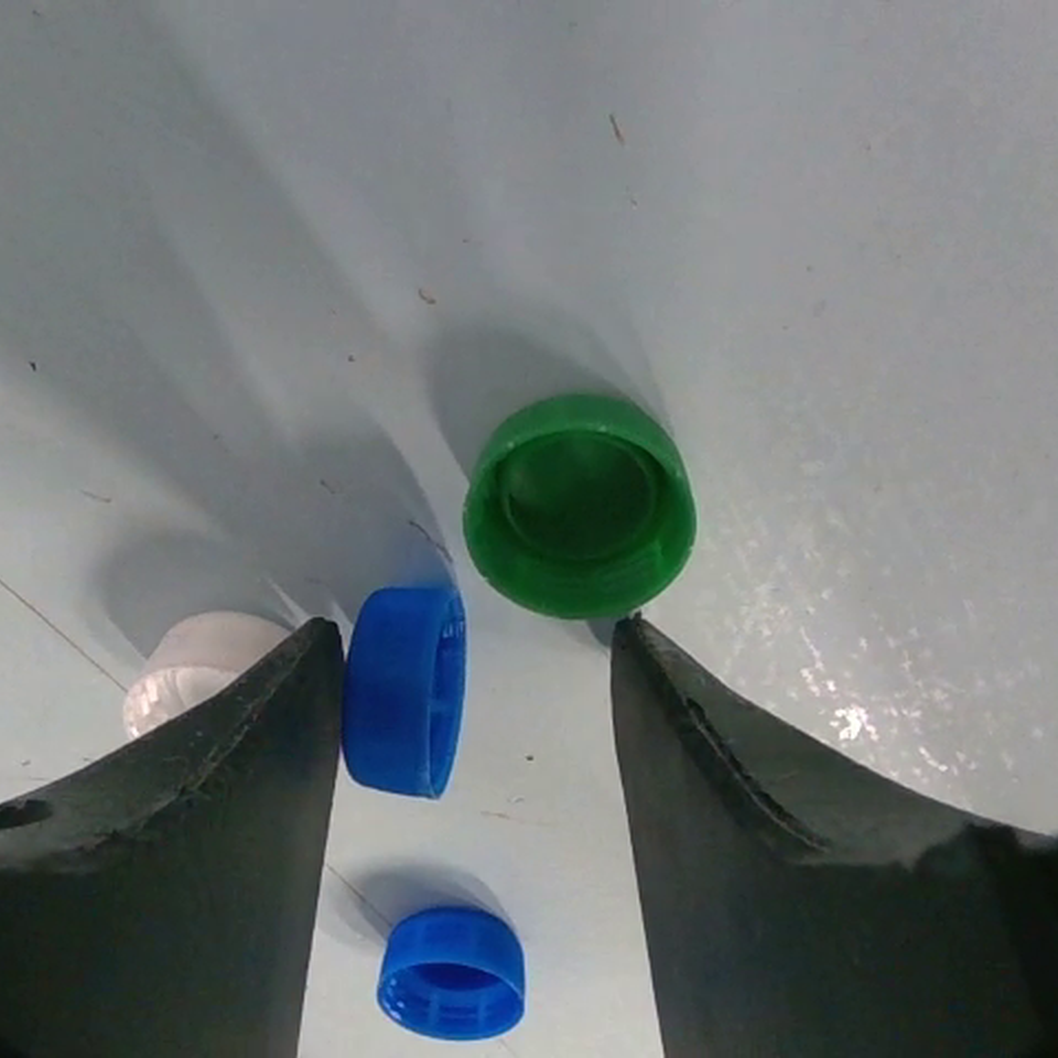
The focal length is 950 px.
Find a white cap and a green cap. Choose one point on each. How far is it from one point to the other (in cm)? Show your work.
White cap: at (214, 644), depth ≈ 14.8 cm
Green cap: at (578, 501), depth ≈ 13.3 cm
Gap in the image plane ≈ 5.9 cm
Depth gap = 14.8 − 13.3 = 1.5 cm
Distance = √(gap in the image plane² + depth gap²) = √(5.9² + 1.5²) = 6.1 cm
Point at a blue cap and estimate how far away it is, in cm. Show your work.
Location: (448, 992)
Opposite edges: (382, 974), (523, 974)
Size in the image = 523 − 382 = 141 px
Actual size ≈ 2.9 cm
Distance from the camera = focal length × actual size ÷ size in the image = 950 × 2.9 ÷ 141 = 19.5 cm
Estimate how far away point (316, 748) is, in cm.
12.7
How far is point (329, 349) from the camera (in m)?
0.128
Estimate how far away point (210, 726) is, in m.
0.102
